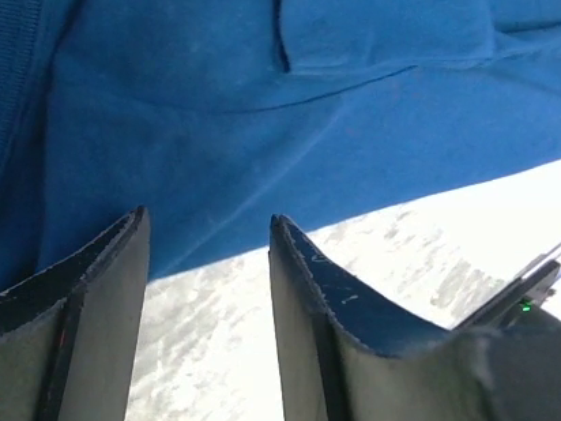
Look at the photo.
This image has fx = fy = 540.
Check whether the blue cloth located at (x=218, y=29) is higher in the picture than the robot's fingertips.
Yes.
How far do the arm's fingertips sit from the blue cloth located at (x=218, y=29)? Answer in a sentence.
The gap from the gripper tips to the blue cloth located at (x=218, y=29) is around 0.059 m.
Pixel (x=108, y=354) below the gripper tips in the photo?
Yes.
